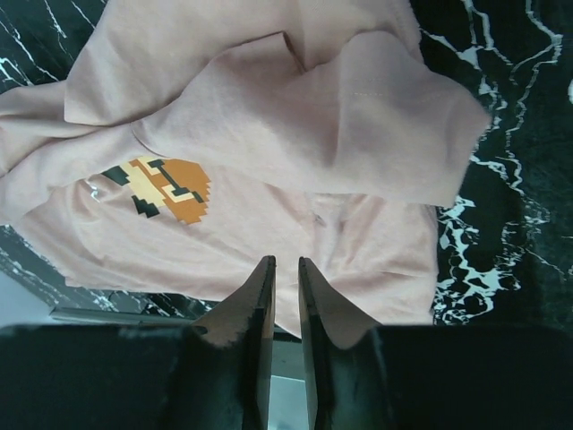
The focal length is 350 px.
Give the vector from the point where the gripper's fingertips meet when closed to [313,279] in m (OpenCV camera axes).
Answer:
(0.010, 0.001, -0.034)

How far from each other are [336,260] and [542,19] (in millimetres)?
219

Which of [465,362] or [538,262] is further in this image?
[538,262]

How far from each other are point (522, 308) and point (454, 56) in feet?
0.74

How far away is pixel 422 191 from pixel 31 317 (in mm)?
954

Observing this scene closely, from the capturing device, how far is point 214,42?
20.0 cm

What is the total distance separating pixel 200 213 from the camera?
1.115ft

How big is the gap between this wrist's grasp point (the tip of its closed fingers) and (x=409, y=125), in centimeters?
8.5

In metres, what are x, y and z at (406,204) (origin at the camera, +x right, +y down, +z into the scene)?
(0.082, -0.010, 0.245)

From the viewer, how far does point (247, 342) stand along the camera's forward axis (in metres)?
0.07

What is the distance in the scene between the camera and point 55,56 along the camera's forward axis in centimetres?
26.6

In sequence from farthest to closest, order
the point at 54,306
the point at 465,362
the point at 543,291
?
the point at 54,306
the point at 543,291
the point at 465,362

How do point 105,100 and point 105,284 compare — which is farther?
point 105,284

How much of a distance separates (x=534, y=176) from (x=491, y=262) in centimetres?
8.3

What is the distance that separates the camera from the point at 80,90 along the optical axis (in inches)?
9.56

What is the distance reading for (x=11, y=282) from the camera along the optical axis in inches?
28.98

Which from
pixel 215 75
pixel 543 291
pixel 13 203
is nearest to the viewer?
pixel 215 75

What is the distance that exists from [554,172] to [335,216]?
0.14 metres

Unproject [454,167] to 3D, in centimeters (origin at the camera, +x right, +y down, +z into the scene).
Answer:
(7.7, -2.4, 16.4)

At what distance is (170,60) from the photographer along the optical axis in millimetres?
217

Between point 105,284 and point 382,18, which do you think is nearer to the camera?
point 382,18

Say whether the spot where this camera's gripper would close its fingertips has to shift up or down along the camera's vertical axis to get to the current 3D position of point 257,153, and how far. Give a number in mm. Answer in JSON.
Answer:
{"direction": "up", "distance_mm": 56}

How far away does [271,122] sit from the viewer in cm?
18.3

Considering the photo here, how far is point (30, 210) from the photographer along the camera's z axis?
43.8cm

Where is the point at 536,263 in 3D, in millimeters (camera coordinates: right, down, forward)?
(182, 33, 256)

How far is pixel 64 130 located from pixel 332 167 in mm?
227

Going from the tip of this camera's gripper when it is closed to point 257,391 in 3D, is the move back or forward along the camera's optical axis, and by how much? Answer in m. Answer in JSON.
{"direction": "back", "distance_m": 0.074}
